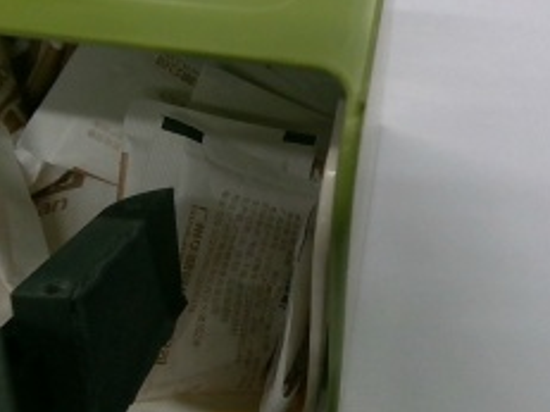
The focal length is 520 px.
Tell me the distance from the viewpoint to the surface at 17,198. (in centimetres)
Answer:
12.8 cm
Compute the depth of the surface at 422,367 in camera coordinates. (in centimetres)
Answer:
16.6 cm
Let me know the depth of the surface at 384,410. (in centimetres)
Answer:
16.0 cm
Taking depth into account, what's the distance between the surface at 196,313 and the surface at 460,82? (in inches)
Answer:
7.2 in
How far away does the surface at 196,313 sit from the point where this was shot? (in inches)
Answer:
4.7 in
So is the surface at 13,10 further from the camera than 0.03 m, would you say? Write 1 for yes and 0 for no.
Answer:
1
